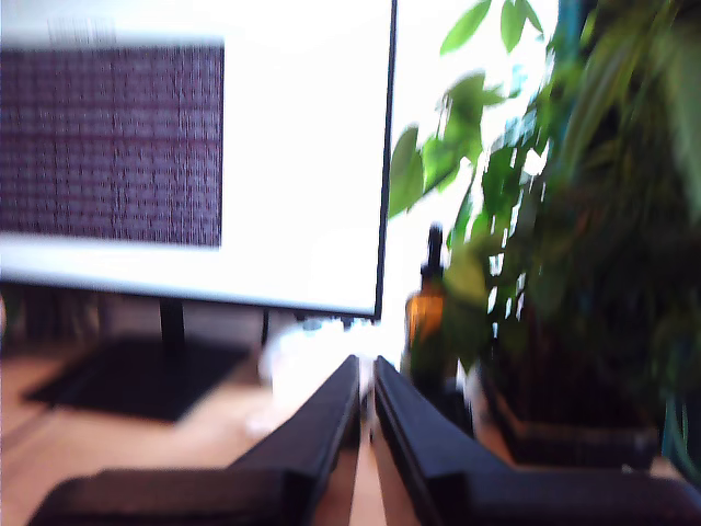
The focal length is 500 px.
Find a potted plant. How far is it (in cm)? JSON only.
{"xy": [573, 278], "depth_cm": 39.6}
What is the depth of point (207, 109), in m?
0.462
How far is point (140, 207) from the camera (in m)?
0.490
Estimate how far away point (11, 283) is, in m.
0.538
